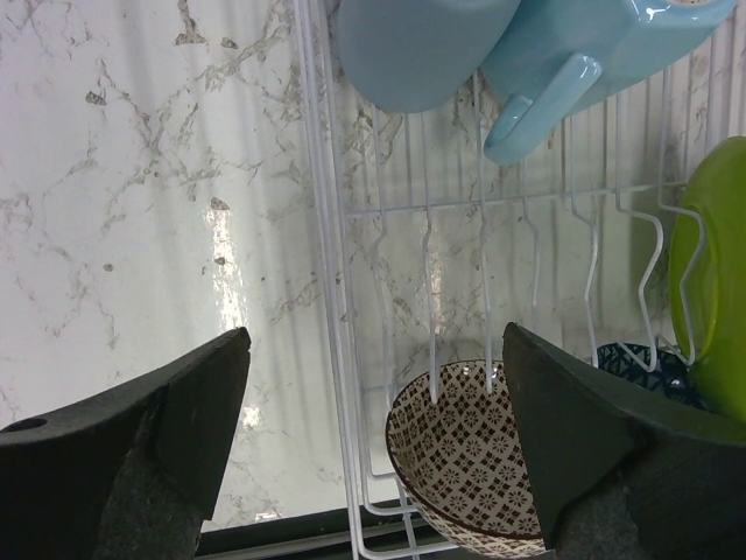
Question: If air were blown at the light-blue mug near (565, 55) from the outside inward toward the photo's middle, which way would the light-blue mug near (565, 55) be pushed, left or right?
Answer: Left

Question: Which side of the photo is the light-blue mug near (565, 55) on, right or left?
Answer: Right

